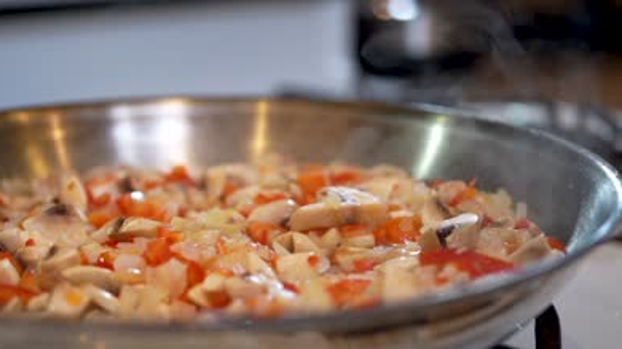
The distance separating the sliced mushroom @ 340,209 and the orange vegetable piece @ 466,262 is roughly 8.2 cm.
The depth of the orange vegetable piece @ 466,262 is 41.2 cm.
The depth of the sliced mushroom @ 340,209 is 48.4 cm.
Comparing the spot at 393,145 with the spot at 241,343, the nearer to the camera is the spot at 241,343.
The estimated depth of the spot at 158,118 from the camera is 59.0 cm.
